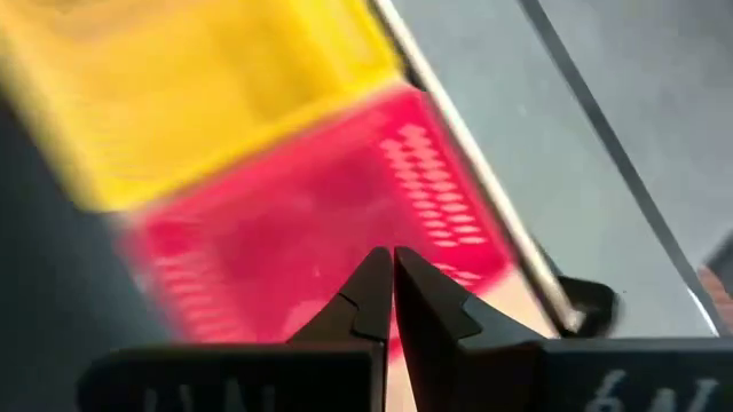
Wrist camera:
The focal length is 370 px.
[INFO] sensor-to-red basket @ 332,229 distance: 23cm
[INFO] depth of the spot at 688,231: 136cm
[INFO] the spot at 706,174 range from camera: 139cm
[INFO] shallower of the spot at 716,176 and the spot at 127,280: the spot at 127,280
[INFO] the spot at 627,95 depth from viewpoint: 133cm
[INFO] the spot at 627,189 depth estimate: 132cm
